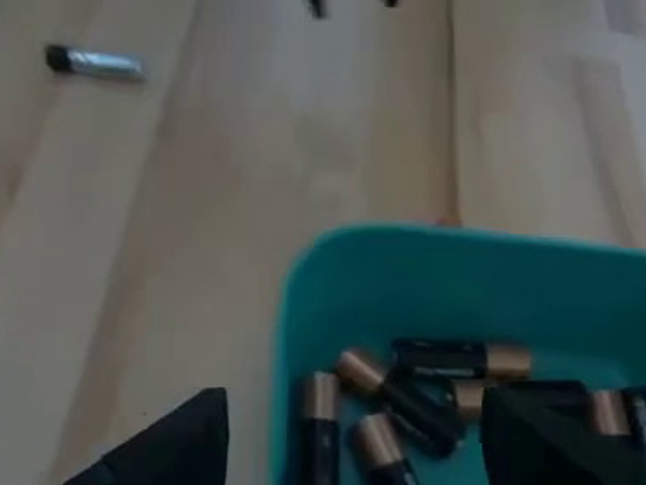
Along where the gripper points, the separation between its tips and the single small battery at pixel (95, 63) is 7.4 inches.
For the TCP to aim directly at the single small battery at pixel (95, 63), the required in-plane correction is 4.0 inches to the left and 2.8 inches up.
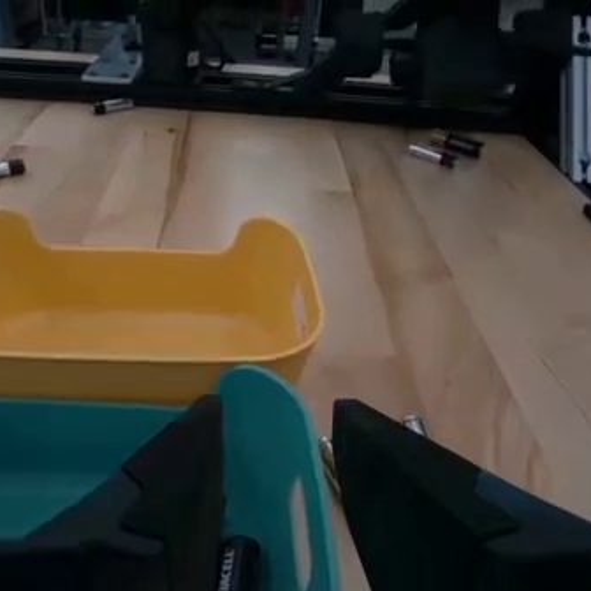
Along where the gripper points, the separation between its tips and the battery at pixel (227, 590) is 1.5 inches.
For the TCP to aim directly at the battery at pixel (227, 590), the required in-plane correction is 0.4 inches to the left and 3.2 inches down.
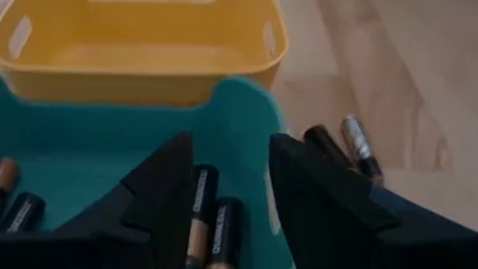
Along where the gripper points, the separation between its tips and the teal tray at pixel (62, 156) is 3.5 inches.
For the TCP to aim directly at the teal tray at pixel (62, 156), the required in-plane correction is 3.2 inches to the left and 2.2 inches down.
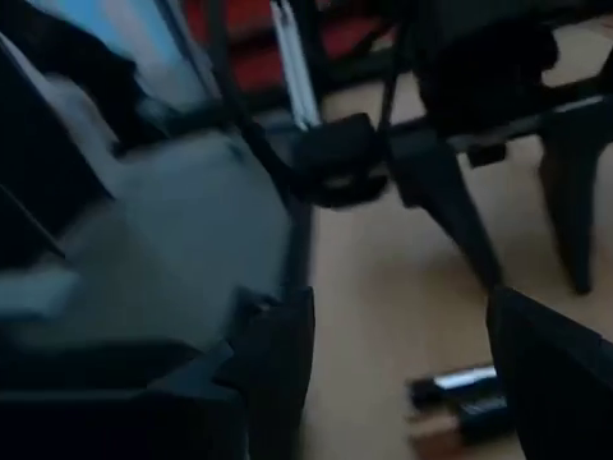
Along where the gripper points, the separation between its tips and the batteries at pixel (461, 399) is 0.8 inches.
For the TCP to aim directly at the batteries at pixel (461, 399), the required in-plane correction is 1.1 inches to the right and 2.0 inches down.
